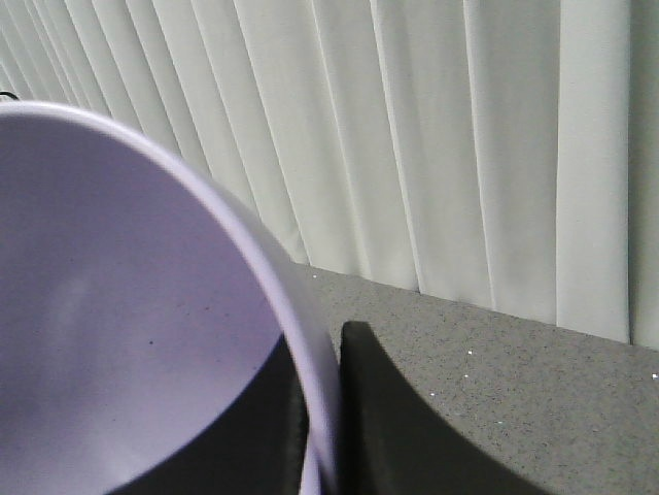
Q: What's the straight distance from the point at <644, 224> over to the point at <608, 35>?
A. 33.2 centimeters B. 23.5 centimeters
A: B
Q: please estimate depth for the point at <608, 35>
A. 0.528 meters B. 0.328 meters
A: A
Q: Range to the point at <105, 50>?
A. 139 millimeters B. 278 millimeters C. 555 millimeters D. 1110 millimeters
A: D
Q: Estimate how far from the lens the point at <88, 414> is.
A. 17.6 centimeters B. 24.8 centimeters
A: A
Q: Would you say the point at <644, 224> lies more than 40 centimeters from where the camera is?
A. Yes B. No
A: A
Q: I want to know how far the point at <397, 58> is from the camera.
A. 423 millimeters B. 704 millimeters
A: B
